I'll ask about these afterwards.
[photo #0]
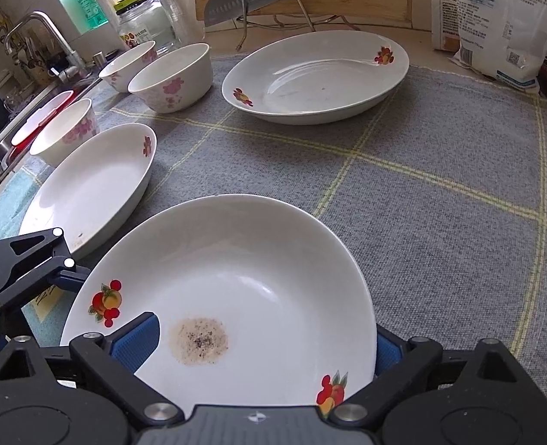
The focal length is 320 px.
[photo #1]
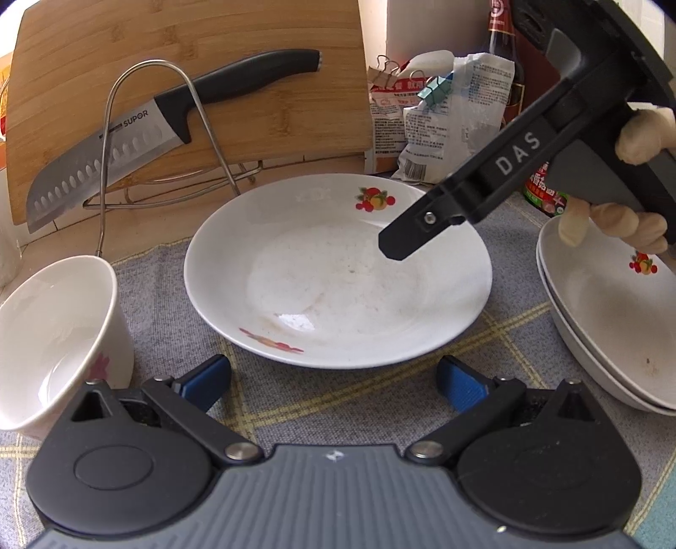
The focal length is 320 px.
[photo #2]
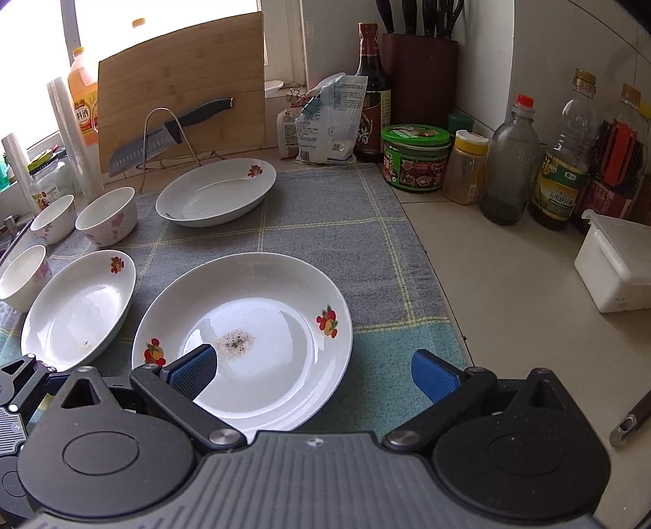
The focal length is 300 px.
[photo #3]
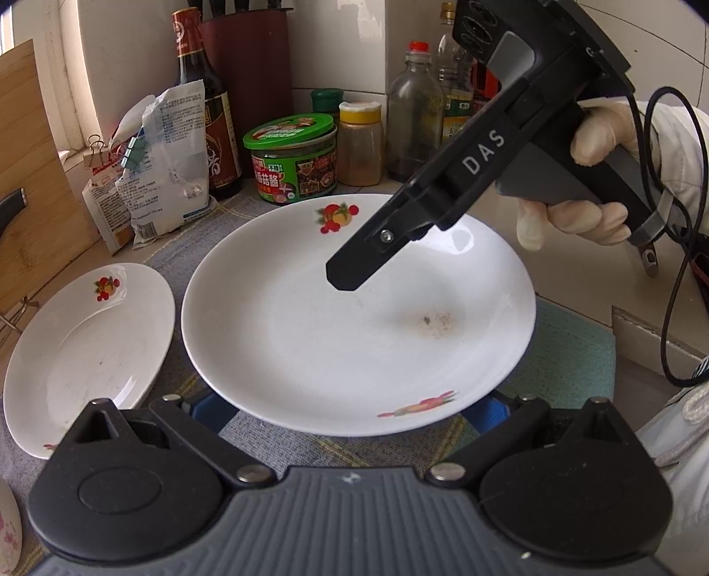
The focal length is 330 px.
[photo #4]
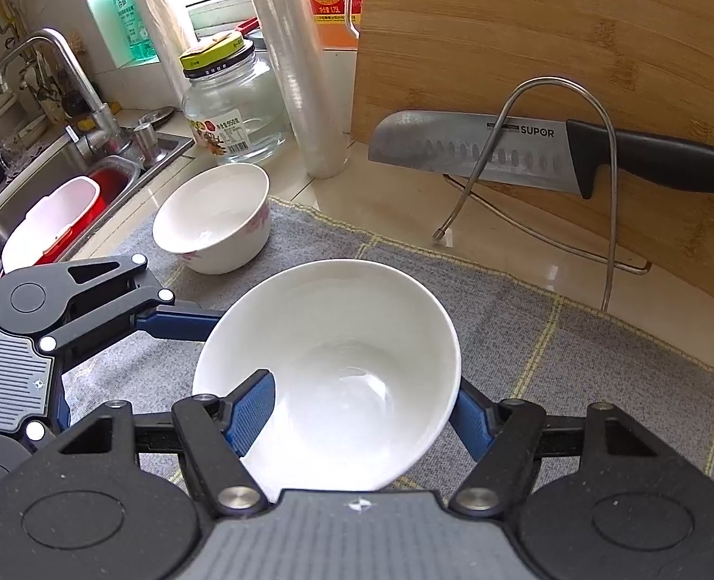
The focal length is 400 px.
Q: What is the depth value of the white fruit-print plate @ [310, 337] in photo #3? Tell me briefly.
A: It's roughly 169 mm from the lens.
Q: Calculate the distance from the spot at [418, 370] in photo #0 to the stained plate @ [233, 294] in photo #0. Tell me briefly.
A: Close to 116 mm.
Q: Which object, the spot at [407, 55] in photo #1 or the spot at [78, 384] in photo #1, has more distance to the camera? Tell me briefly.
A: The spot at [407, 55] in photo #1, I'd say.
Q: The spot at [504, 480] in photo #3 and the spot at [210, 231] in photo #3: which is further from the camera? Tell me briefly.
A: Farther: the spot at [210, 231] in photo #3
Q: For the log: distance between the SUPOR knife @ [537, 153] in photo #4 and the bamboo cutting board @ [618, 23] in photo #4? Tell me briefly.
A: My estimate is 103 mm.
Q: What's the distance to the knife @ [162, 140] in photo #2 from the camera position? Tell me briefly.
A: 447 mm, roughly.
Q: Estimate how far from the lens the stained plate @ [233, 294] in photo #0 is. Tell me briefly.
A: I'd say 169 mm.
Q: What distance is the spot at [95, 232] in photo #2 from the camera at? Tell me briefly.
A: It's 339 mm away.
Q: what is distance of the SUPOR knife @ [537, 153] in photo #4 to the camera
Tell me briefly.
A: It's about 227 mm away.
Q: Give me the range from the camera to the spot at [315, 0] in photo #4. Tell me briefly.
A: It's 333 mm away.
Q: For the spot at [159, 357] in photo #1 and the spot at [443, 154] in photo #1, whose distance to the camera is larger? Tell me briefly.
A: I think the spot at [443, 154] in photo #1.
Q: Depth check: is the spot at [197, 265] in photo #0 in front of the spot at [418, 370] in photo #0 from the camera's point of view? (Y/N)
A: N.
